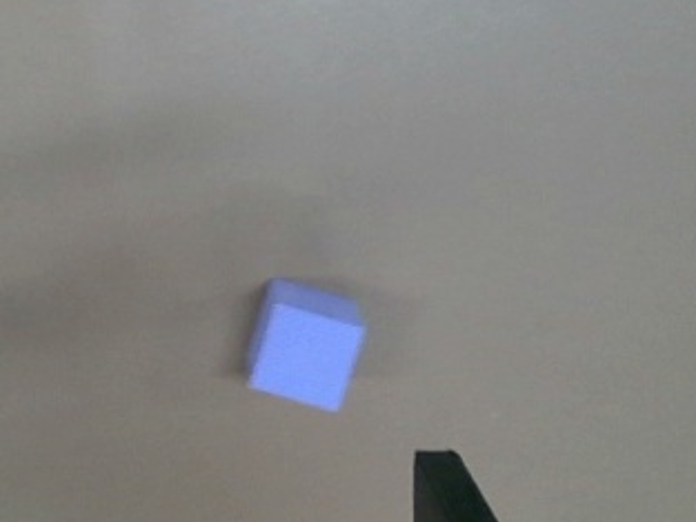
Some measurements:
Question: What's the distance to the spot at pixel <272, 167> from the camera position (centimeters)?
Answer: ~59.5 cm

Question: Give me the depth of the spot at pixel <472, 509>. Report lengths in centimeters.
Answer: ~13.5 cm

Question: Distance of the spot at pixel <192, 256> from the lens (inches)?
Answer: ~23.8 in

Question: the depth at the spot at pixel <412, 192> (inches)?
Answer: ~24.1 in

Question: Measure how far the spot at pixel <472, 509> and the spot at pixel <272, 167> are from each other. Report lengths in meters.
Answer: ~0.476 m

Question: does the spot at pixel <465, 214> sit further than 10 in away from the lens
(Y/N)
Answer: Y

